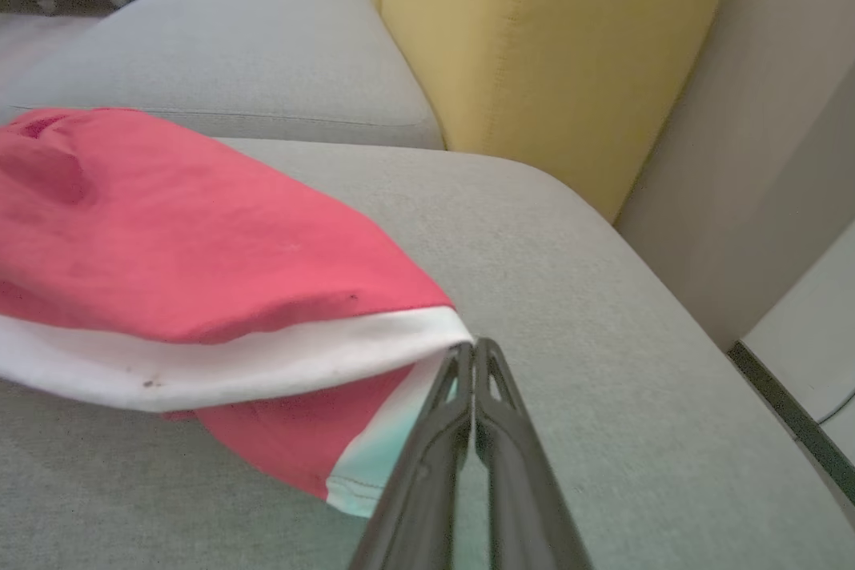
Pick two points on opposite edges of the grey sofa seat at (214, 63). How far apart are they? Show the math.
Physical size ≈ 49.7 cm
Opposite edges: (51, 55), (412, 74)
Apparent size = √((412 − 51)² + (74 − 55)²) = 361 px
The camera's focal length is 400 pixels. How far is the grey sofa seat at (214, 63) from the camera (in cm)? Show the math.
Depth = focal length × physical size ÷ apparent size = 400 × 49.7 ÷ 361 = 55.1 cm
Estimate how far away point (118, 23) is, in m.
0.583
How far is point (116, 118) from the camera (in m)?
0.189
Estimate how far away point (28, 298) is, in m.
0.129
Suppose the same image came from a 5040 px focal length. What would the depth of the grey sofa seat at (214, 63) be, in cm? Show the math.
Depth = focal length × physical size ÷ apparent size = 5040 × 49.7 ÷ 361 = 693.9 cm
